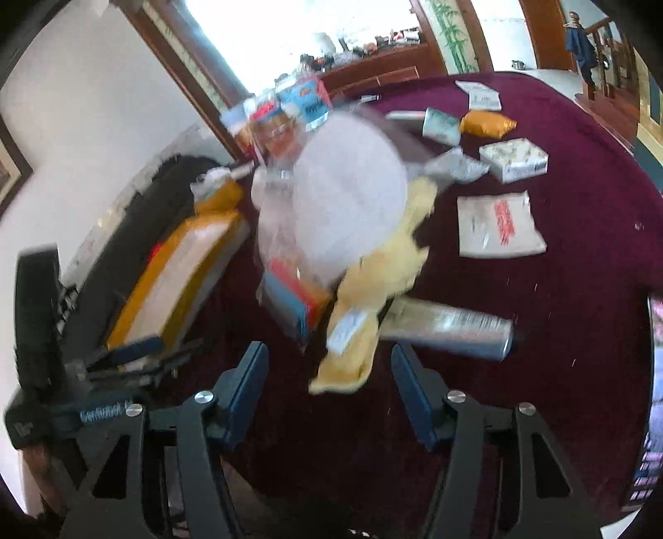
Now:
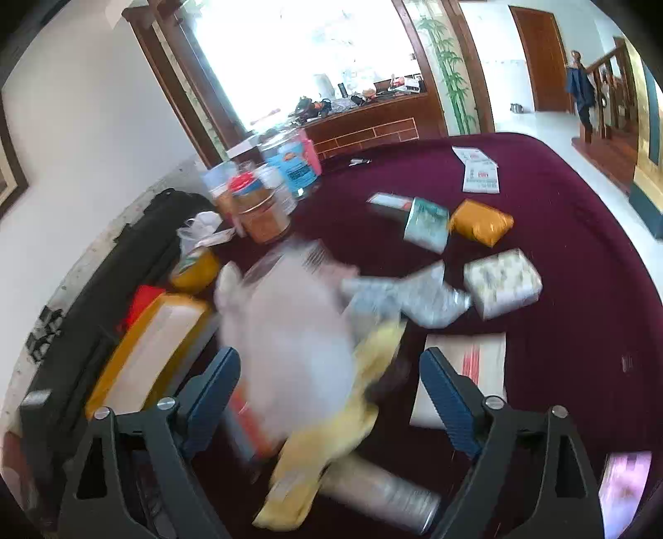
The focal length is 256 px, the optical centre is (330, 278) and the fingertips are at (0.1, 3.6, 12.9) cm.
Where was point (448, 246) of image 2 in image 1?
[462, 141]
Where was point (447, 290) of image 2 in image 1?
[468, 160]
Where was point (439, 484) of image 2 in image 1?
[502, 310]
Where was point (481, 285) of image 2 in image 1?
[497, 157]
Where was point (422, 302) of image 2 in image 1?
[448, 167]
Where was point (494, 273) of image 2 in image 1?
[506, 150]
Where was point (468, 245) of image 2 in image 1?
[479, 140]
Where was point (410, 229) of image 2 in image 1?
[427, 126]
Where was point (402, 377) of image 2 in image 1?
[442, 227]
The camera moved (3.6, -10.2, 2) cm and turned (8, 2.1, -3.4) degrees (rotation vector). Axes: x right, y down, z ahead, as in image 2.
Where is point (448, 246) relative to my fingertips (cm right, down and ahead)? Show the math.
In image 1: (462, 141)
Lens distortion: too large to triangulate
Estimated depth ≈ 30.4 cm
Right of the camera ≈ 15.4 cm
Down from the camera ≈ -4.3 cm
From the fingertips = (right, down, depth) - fingertips = (15.4, -4.3, 30.4) - (0.1, 3.6, 12.9) = (15.3, -7.9, 17.5) cm
Between the fingers? no
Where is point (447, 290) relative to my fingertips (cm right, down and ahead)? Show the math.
In image 1: (468, 160)
Lens distortion: too large to triangulate
Estimated depth ≈ 23.2 cm
Right of the camera ≈ 11.5 cm
Down from the camera ≈ 1.1 cm
From the fingertips = (right, down, depth) - fingertips = (11.5, 1.1, 23.2) - (0.1, 3.6, 12.9) = (11.4, -2.5, 10.3) cm
Between the fingers? no
